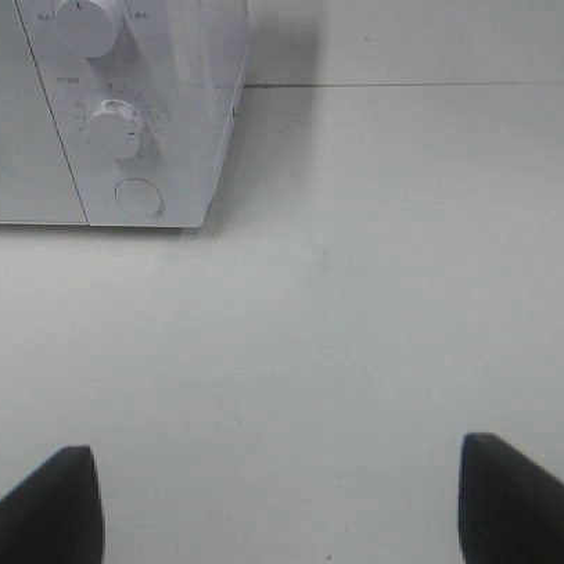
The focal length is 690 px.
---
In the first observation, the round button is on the left.
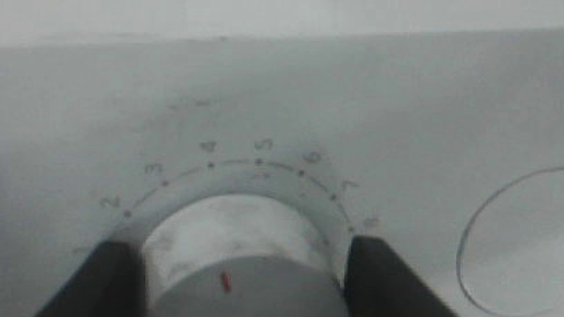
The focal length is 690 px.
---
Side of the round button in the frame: right.
